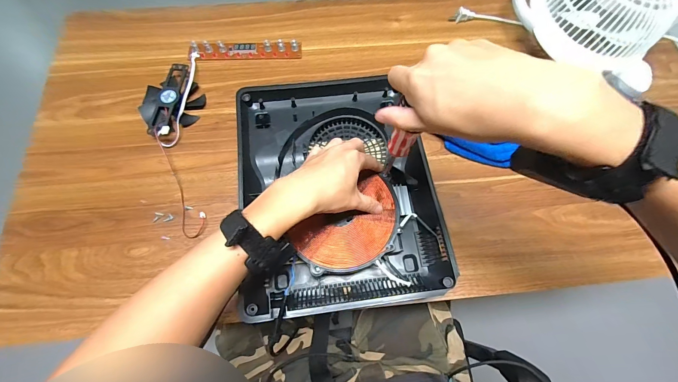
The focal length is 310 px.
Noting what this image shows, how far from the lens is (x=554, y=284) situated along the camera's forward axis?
0.443 m

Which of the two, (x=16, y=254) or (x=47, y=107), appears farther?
(x=47, y=107)

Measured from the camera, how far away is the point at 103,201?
476mm

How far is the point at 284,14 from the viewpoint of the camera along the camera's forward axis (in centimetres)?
63.1

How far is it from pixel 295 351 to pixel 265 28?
0.618 meters

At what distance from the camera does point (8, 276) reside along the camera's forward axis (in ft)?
1.396

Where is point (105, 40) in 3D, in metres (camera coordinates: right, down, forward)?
(-0.429, -0.276, 0.567)

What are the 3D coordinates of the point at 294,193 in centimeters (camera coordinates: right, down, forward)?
(-4.5, 0.3, 31.4)

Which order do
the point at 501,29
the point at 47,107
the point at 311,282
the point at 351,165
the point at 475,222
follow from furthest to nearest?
the point at 501,29, the point at 47,107, the point at 475,222, the point at 311,282, the point at 351,165

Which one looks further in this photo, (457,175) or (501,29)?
(501,29)

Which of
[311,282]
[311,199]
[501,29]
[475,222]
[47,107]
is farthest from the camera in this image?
[501,29]

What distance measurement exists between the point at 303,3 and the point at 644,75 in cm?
64.2

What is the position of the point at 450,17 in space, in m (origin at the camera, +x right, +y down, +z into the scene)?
(0.227, -0.352, 0.628)

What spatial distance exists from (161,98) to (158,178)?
0.450ft

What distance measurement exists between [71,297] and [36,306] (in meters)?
0.049

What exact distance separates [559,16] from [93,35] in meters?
0.838

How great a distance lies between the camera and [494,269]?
1.465 ft

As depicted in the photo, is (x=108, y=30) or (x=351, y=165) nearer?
(x=351, y=165)

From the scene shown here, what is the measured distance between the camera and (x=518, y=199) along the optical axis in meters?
0.486

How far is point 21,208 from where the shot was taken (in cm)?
45.2

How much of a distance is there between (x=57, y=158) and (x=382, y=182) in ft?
1.712

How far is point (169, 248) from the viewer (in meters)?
0.445

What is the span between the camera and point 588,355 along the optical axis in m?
0.845
